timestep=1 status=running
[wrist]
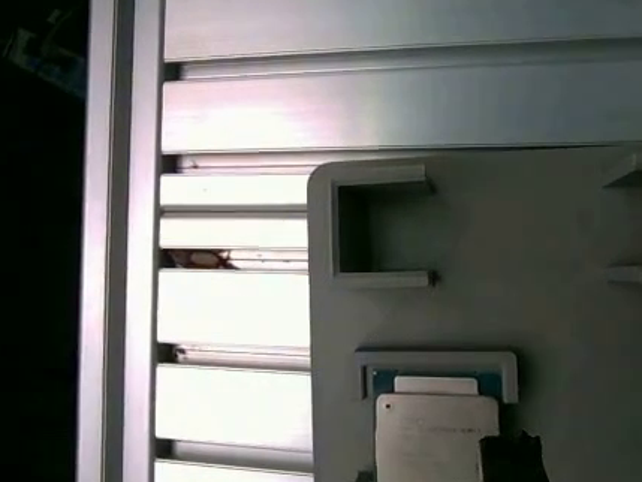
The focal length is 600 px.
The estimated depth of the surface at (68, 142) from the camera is 43.5 inches.
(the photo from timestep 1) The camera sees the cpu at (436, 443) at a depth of 7.9 inches.
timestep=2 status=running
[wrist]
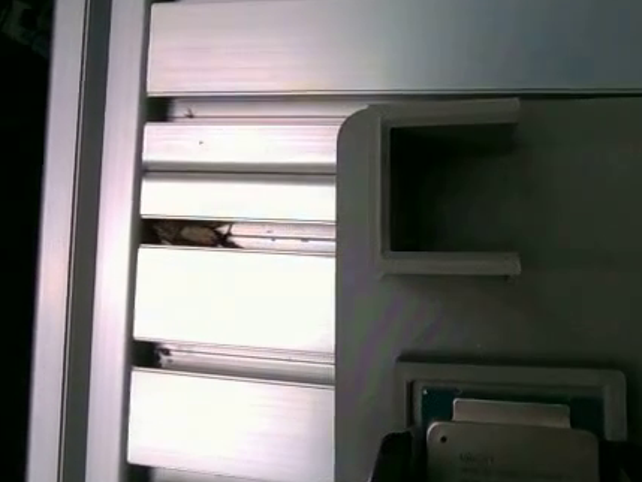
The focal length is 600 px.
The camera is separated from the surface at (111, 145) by 7.6 inches.
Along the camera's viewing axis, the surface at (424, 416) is 5.8 inches out.
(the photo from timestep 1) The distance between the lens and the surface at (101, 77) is 9.9 inches.
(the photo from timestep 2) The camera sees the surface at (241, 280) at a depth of 7.2 inches.
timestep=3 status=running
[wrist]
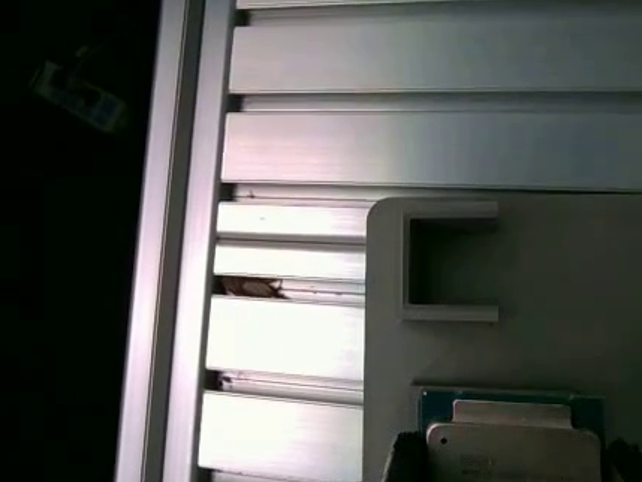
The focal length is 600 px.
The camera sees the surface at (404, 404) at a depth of 8.5 inches.
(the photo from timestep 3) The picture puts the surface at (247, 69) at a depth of 10.1 inches.
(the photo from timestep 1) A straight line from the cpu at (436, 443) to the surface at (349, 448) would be 1.3 inches long.
